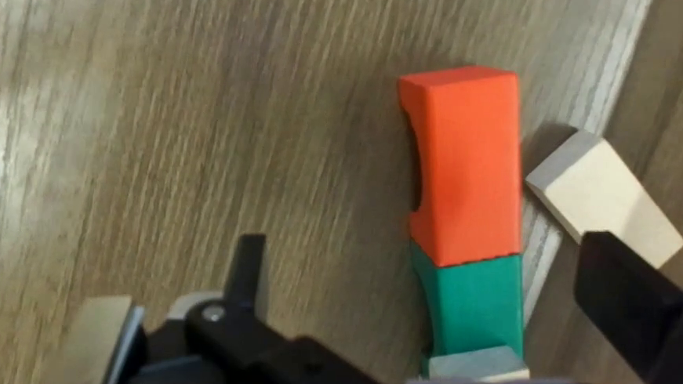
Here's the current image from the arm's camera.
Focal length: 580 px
If the photo were a map with north at the top, would the pale block at (605, 199) be north of the green block at (481, 296)?
=> Yes
If a tool must reach the green block at (481, 296) from the side facing the pale block at (605, 199), is that left or right, from the camera's view?
=> Right
To avoid crossing, the arm entering from the image's right edge should take which object, the orange block at (472, 163) or the pale block at (605, 199)?
=> The pale block
Pushing it toward the image centre, which direction does the orange block at (472, 163) go: left or right?
=> Left
To blur out the green block at (481, 296) for privacy, which half of the image should I blur, right or left?
=> Right
